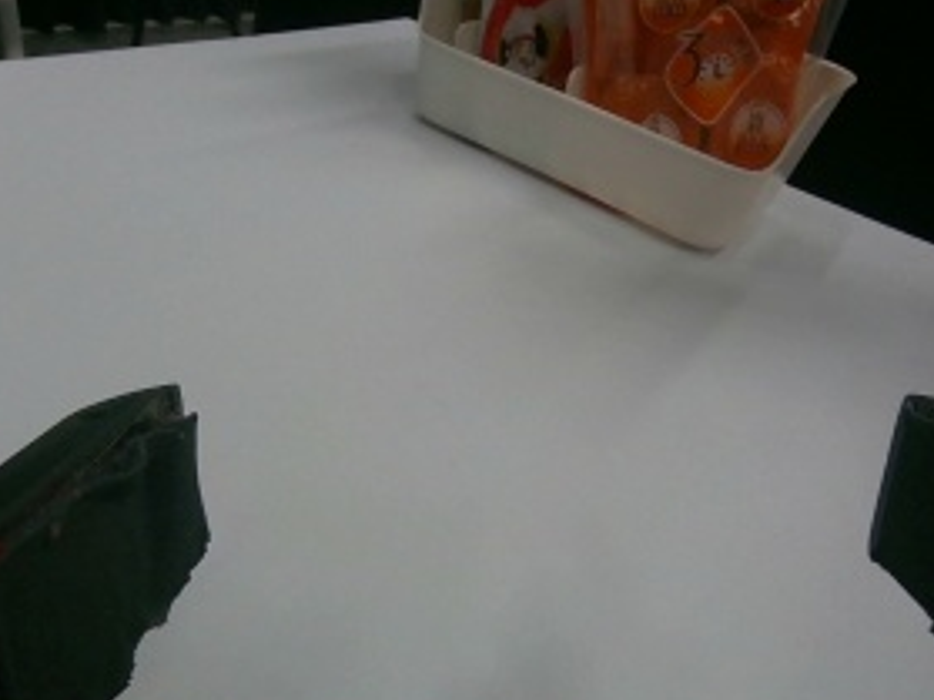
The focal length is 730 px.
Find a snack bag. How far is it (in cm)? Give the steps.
Pixel: (694, 51)
Edges: (587, 80), (798, 80)
Span in the image = 798 - 587 = 211 px
Real span: about 10.6 cm
Distance = focal length * real span / span in the image = 730 * 10.6 / 211 = 36.7 cm
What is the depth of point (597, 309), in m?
0.325
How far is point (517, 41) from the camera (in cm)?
41.4
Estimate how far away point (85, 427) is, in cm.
7.6
